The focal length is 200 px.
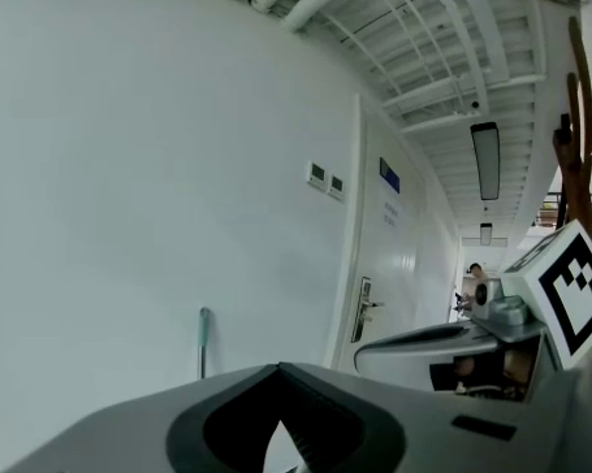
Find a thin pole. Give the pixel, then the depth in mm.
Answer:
(203, 342), 427 mm

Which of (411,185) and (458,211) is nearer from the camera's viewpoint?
(411,185)

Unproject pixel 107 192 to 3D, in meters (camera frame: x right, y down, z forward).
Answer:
(-0.405, -0.111, 0.322)

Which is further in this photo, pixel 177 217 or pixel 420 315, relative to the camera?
pixel 420 315

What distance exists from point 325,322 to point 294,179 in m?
0.56

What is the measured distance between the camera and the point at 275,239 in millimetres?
608

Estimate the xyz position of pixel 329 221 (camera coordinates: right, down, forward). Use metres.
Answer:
(0.133, -0.060, 0.777)

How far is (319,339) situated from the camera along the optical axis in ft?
2.36

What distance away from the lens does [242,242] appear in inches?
21.13

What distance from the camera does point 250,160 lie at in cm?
56.6

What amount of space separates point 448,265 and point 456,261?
94.2 cm

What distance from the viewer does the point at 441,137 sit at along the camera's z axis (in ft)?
5.40

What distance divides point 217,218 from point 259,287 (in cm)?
23.3

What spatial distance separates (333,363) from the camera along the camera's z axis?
754 millimetres

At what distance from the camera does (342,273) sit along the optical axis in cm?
81.4

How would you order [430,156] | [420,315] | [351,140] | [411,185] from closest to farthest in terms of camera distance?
[351,140] → [411,185] → [420,315] → [430,156]

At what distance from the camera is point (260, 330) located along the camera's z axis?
0.55 meters

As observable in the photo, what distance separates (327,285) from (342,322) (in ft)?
0.65
